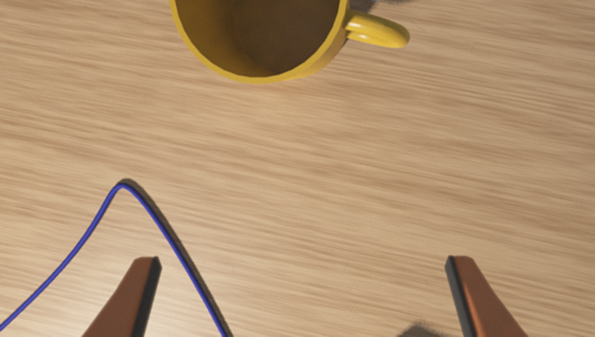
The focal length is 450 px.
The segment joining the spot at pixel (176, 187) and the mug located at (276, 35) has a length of 14cm.
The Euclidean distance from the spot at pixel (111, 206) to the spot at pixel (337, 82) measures 21cm.
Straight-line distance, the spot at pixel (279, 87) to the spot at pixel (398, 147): 10cm.
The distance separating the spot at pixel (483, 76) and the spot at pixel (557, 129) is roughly 6cm.
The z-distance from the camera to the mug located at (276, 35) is 32cm.
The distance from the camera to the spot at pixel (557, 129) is 31cm.
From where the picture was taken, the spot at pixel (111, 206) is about 37cm away.
